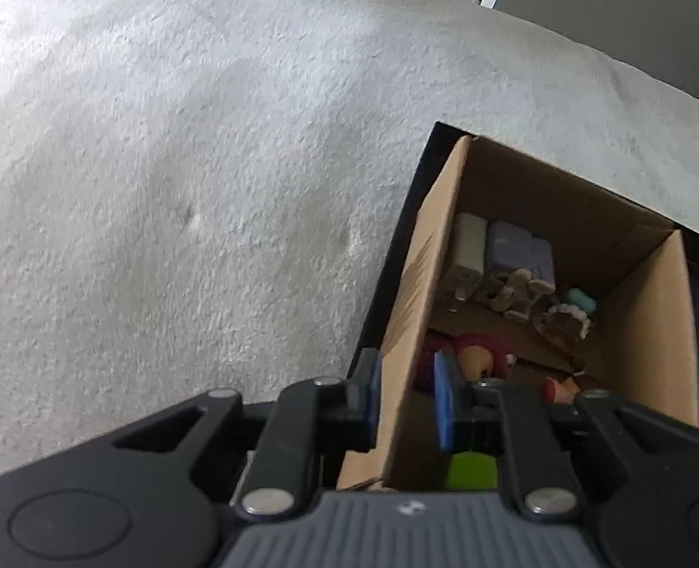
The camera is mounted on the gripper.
How far do you reckon the green block at (472, 469) is from the spot at pixel (31, 304) (centimetres)?
roughly 29 cm
What's the straight distance from the spot at pixel (247, 420) over to the blanket at (157, 170) (centimetres)?
roughly 30 cm
Verify: the spot at pixel (169, 121) has smaller depth from the camera than the green block at (472, 469). (Y/N)
N
